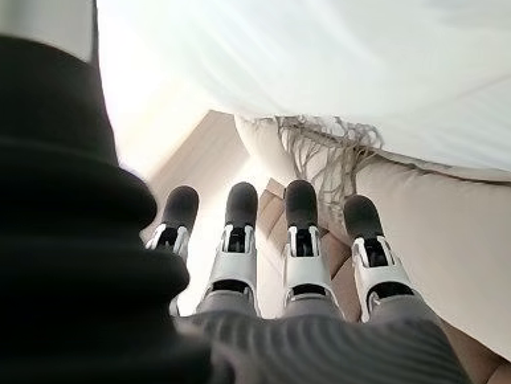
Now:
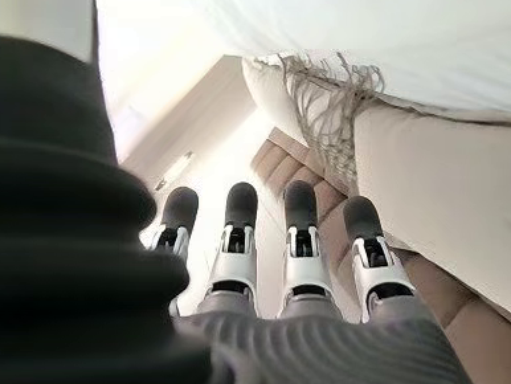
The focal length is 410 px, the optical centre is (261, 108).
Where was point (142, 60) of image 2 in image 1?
[132, 116]
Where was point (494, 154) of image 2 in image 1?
[507, 216]
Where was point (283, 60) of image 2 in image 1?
[277, 117]
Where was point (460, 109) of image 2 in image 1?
[463, 167]
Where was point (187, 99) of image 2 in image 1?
[180, 152]
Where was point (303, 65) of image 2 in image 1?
[298, 120]
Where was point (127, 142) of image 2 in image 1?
hidden
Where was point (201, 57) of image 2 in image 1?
[192, 108]
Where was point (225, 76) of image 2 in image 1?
[217, 125]
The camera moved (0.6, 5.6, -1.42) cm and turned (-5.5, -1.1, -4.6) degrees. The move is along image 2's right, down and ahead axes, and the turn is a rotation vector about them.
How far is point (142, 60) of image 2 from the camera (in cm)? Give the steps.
In image 1: (132, 116)
Lens distortion: small
Corrected for the turn = (132, 116) rotated by (5.5, 1.1, 4.6) degrees = (141, 67)
Shift in y = 67 − 60 = 7 px, too small to triangulate
Depth ≈ 330.6 cm
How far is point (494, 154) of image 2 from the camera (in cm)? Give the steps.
In image 1: (507, 216)
Lens distortion: too large to triangulate
Depth ≈ 61.3 cm
